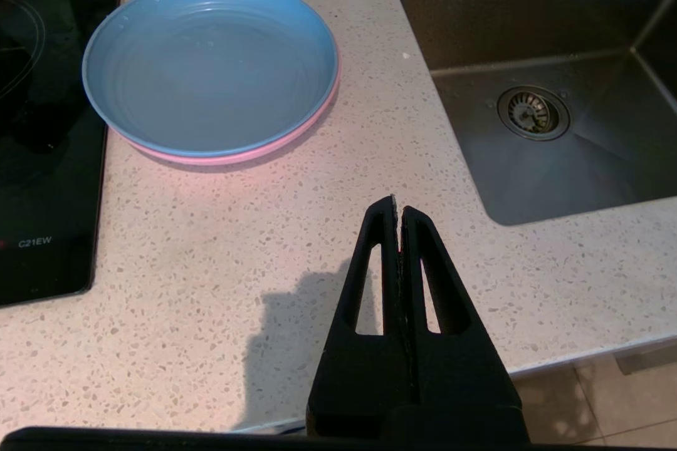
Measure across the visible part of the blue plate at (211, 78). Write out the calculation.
Physical size: about 18.9 cm
Endpoints: (83, 78), (335, 78)
Size in pixels = 335 - 83 = 252 px
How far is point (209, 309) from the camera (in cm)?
25.7
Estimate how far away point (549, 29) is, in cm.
66.0
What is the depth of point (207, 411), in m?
0.232
